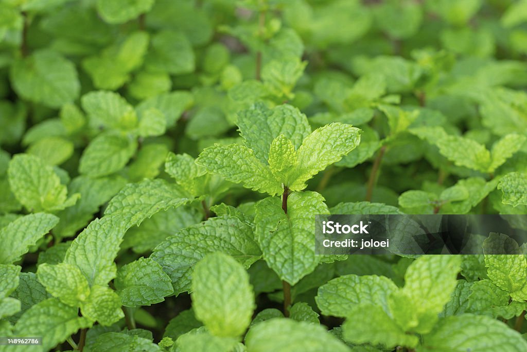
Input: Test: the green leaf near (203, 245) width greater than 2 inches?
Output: no
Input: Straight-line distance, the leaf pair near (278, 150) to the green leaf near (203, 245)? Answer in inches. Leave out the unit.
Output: 1.8
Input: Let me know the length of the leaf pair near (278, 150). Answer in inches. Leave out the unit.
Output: 2.3
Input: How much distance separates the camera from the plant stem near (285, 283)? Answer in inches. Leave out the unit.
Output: 10.9
